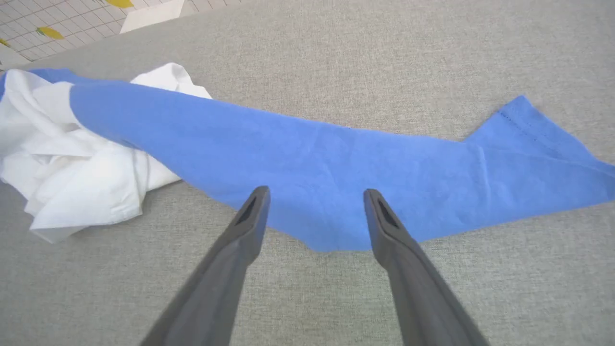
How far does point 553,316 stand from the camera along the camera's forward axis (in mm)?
128

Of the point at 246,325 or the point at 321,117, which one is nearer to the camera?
the point at 246,325

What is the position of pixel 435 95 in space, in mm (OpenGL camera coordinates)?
(102, 61, -189)

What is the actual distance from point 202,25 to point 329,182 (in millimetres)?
265

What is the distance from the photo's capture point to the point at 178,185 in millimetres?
197

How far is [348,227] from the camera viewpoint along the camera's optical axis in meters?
0.157

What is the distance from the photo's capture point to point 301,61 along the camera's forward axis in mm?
226

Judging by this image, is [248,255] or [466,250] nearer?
[248,255]

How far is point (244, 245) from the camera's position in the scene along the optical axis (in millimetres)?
79

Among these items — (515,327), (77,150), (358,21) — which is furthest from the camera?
(358,21)

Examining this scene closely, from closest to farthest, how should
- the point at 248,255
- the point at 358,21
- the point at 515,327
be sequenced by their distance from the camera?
1. the point at 248,255
2. the point at 515,327
3. the point at 358,21

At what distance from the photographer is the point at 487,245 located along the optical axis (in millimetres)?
145

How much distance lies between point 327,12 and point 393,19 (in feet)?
0.229

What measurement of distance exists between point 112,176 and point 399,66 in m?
0.244

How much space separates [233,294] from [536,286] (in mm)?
173

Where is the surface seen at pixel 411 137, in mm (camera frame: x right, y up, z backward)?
(74, 25, -169)

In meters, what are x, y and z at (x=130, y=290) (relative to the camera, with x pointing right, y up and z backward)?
(-0.134, -0.089, -0.174)

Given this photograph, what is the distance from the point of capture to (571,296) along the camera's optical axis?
0.130 m

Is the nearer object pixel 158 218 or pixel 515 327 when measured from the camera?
pixel 515 327

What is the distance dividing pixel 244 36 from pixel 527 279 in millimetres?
317

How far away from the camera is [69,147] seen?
0.554 ft

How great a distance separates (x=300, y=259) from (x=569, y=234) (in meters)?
0.171

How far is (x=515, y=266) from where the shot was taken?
0.457 feet
